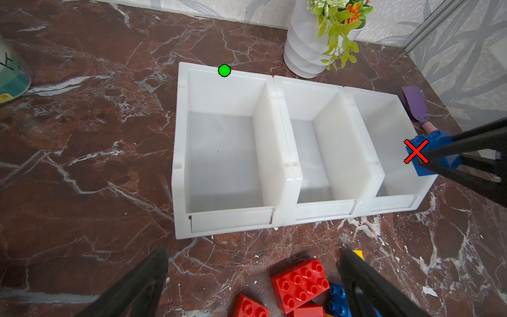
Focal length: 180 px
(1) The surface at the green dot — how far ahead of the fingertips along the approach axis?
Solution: 186 millimetres along the approach axis.
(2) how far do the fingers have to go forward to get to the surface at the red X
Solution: Estimated 138 millimetres.
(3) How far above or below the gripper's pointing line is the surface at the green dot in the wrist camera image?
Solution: Should be 78 millimetres up.
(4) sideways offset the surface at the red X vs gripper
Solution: Estimate: 207 millimetres to the right.
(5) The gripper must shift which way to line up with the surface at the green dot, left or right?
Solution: Confirmed: left.
